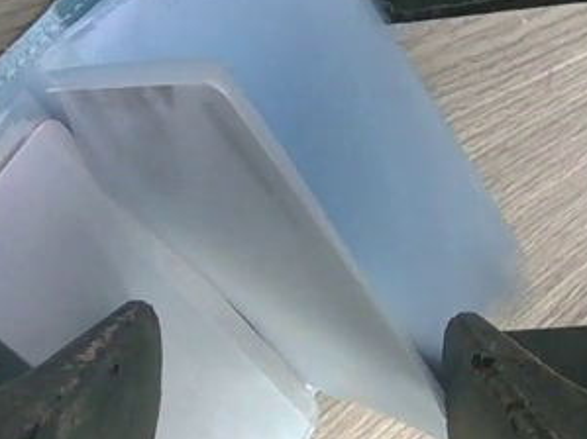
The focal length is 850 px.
Figure out whether the point at (69, 249) or the point at (505, 71) is nearer the camera.
Answer:
The point at (69, 249)
Tell me how far into the scene the point at (218, 287) sits, measured from the camera.
Answer:
16.3 centimeters
Compute the depth of the point at (32, 132) in camera coordinates.
Answer:
14.2 centimeters
How far is the point at (244, 426) away from the point at (505, 71)?
Answer:
14.5 centimeters
Give me the difference in range between the point at (572, 12) and the point at (244, 426), the first being farther.
Answer:
11.5 centimeters
Check whether the distance from the camera to the point at (234, 283) exceeds 10 centimeters. (Y/N)
Answer:
Y
